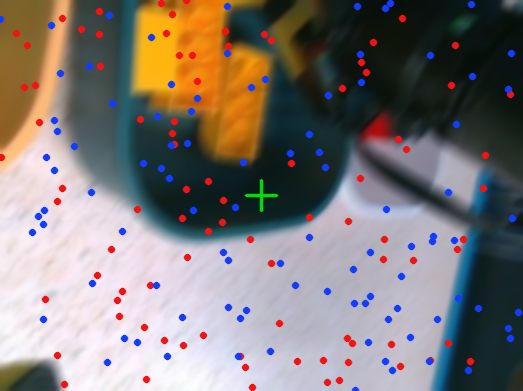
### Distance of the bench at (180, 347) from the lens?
34.8 centimetres

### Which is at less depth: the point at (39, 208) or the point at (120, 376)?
The point at (39, 208)

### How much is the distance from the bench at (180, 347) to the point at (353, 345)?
23.3 centimetres

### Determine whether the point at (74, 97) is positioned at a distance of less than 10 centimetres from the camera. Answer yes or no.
No

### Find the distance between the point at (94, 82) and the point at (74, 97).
2.7 centimetres

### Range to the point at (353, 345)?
52.6 centimetres

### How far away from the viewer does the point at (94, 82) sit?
22.7 centimetres

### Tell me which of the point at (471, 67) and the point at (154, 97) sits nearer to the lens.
The point at (471, 67)

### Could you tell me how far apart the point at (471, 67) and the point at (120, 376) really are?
25.1 centimetres

